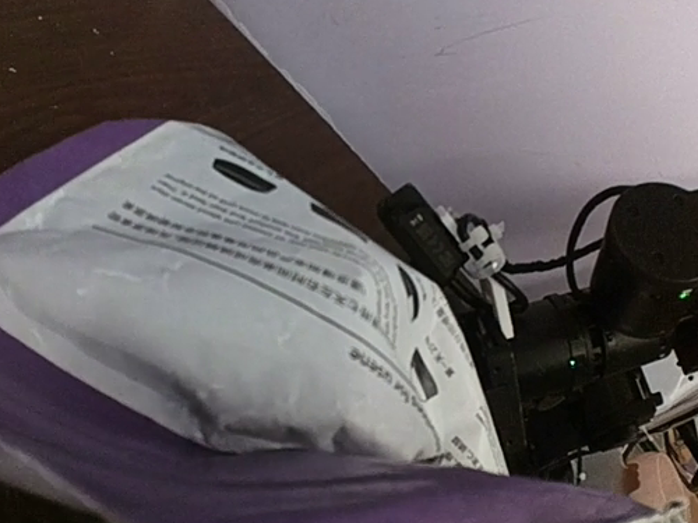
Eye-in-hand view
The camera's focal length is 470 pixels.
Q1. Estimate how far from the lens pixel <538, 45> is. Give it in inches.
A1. 19.0

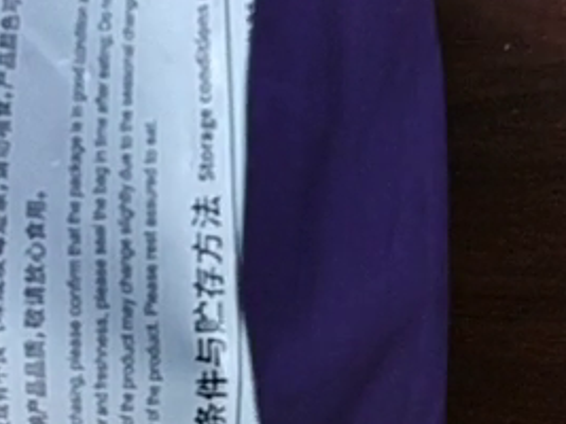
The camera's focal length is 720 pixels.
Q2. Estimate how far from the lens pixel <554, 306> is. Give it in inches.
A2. 5.7

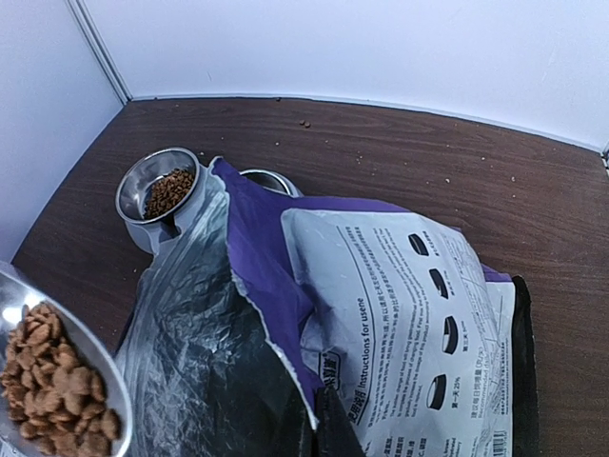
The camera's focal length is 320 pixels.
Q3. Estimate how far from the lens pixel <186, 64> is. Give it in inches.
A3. 24.7

